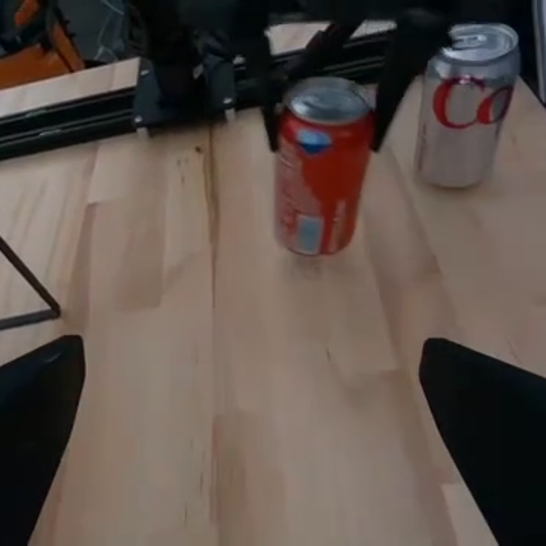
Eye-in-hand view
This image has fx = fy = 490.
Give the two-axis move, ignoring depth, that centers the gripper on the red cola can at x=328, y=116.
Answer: 6.1 cm right and 4.6 cm up in the gripper frame.
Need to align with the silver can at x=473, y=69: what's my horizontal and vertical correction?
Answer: Move the gripper 17.5 cm right and 7.7 cm up.
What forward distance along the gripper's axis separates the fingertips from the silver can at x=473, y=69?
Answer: Approximately 28.2 cm.
